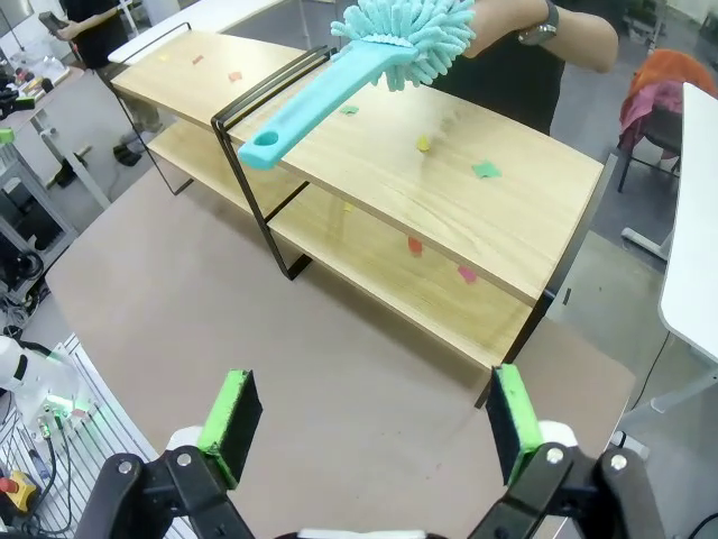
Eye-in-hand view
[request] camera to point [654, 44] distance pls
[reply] 275.2 cm
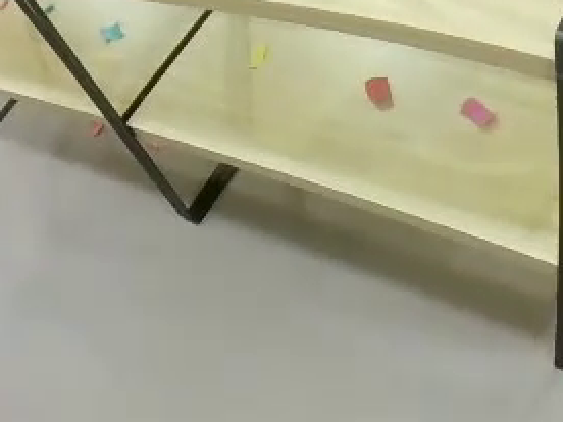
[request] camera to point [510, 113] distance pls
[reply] 52.2 cm
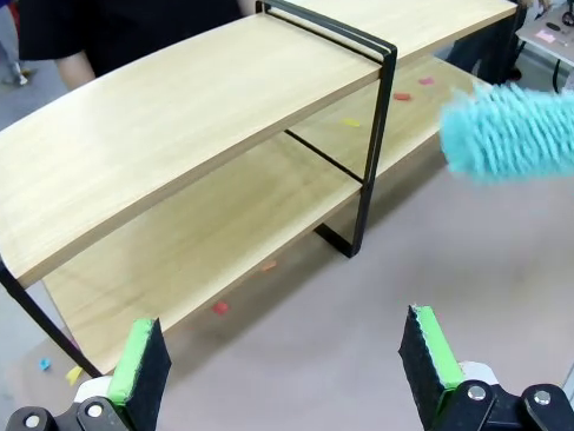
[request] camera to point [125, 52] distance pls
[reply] 68.4 cm
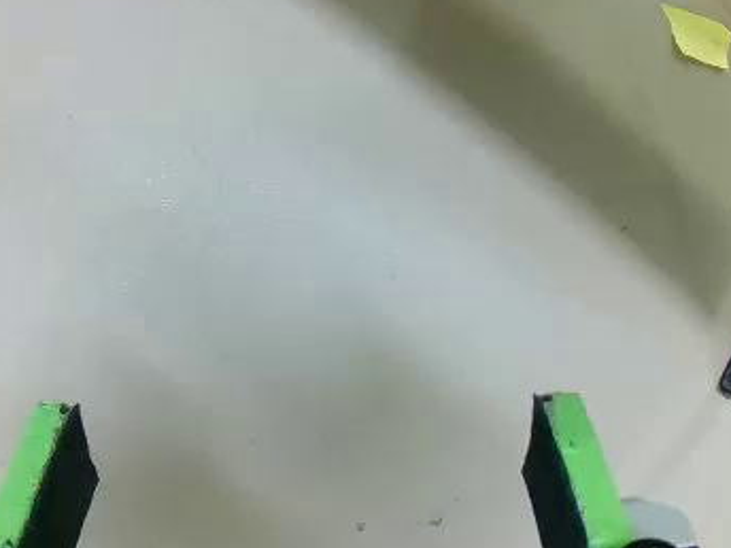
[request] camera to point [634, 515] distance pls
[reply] 10.6 cm
